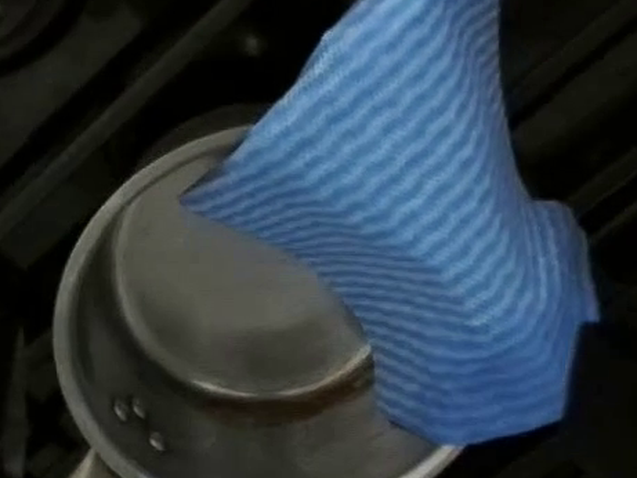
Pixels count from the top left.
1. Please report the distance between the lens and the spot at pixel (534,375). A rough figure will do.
about 35 centimetres
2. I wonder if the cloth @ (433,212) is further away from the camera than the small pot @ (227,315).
no
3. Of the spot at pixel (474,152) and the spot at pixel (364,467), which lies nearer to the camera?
the spot at pixel (474,152)
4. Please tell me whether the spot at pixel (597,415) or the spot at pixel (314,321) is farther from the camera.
the spot at pixel (314,321)
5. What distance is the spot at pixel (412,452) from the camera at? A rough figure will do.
about 39 centimetres
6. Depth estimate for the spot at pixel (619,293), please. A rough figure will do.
about 44 centimetres
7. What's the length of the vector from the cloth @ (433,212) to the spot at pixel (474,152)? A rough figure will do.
about 2 centimetres
